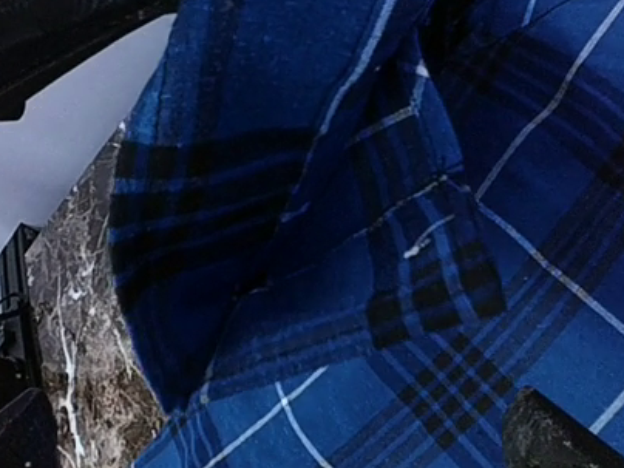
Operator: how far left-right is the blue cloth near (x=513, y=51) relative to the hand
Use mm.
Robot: 114 mm to the right
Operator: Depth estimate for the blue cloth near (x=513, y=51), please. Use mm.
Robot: approximately 238 mm
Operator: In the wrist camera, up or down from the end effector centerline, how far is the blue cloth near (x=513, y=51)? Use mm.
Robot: 31 mm up
